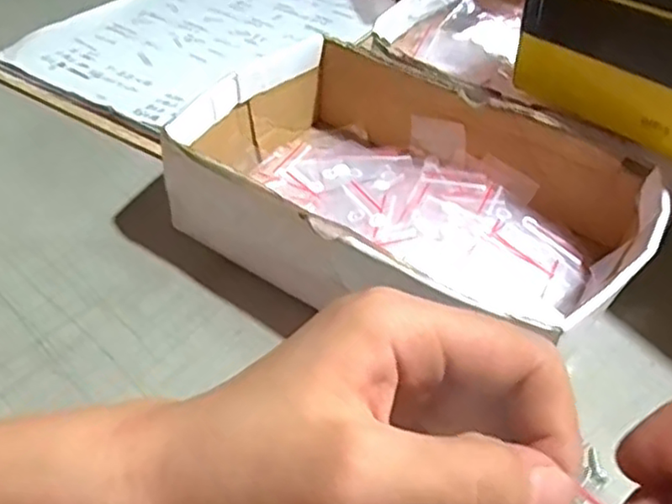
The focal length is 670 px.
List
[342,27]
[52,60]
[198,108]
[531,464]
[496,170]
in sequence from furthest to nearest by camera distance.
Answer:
[342,27] → [52,60] → [496,170] → [198,108] → [531,464]

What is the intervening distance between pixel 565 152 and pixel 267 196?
183mm

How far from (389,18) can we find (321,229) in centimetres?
24.3

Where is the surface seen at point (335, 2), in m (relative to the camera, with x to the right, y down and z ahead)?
(-0.001, -0.228, 0.610)

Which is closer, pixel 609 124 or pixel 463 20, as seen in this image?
pixel 609 124

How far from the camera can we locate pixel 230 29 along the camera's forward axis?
0.569 meters

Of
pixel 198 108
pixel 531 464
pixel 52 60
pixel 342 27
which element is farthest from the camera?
pixel 342 27

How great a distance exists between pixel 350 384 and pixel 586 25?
398 mm

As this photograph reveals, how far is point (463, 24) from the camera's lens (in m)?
0.548

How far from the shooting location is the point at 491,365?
0.609ft

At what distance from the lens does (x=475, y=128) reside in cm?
41.7

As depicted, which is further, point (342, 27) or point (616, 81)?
point (342, 27)

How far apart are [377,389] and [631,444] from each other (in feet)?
0.231

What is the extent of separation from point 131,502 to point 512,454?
0.103 meters

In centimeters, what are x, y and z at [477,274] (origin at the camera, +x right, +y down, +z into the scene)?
(7.5, 1.2, 35.5)

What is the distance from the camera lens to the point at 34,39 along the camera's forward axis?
534mm

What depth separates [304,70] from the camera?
0.437 metres

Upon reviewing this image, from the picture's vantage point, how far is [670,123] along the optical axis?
362 millimetres

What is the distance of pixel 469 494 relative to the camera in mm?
160

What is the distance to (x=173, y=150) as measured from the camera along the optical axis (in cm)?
35.1

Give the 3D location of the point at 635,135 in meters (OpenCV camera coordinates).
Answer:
(0.171, -0.067, 0.383)

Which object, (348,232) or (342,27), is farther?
(342,27)
